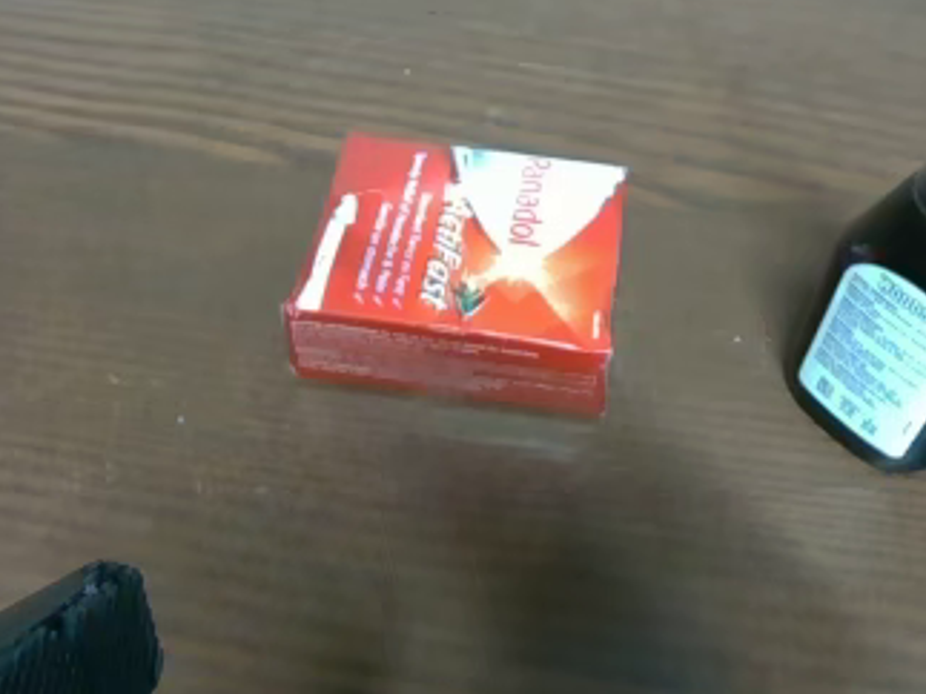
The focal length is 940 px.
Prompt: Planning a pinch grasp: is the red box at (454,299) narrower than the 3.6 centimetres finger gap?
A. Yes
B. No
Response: B

